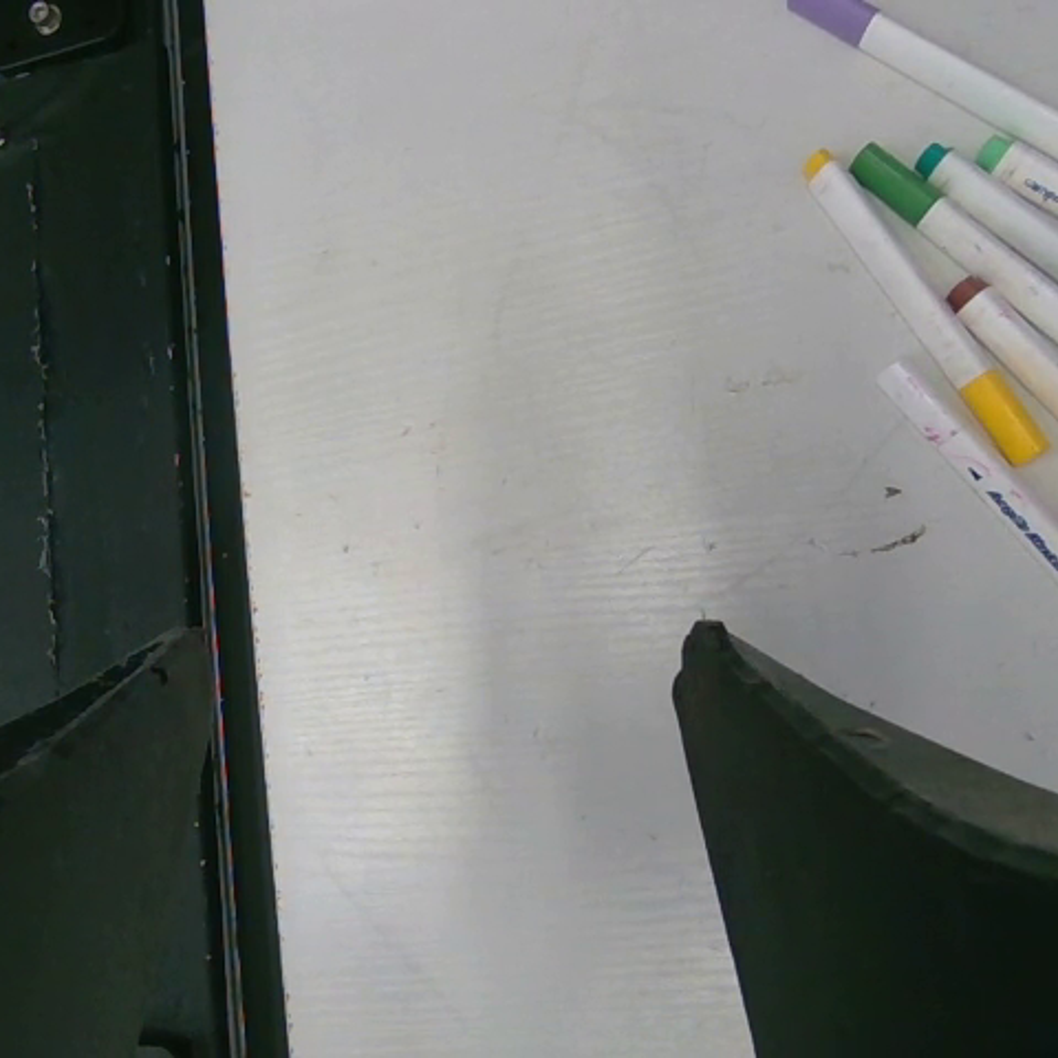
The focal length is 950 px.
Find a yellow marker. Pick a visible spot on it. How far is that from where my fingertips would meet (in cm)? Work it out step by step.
Where the fingertips would meet: pixel (442, 651), depth ~ 14.9 cm
Yellow marker: pixel (966, 364), depth ~ 30.0 cm
Forward = object depth - fingertip depth = 30.0 - 14.9 = 15.1 cm
Right of the fingertips ~ 16.4 cm
Down from the fingertips ~ -7.3 cm
Distance = sqrt(forward**2 + right**2 + down**2) = sqrt(15.1**2 + 16.4**2 + (-7.3)**2) = 23.5 cm
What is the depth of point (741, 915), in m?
0.12
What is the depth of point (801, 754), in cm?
9.7
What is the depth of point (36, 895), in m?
0.09
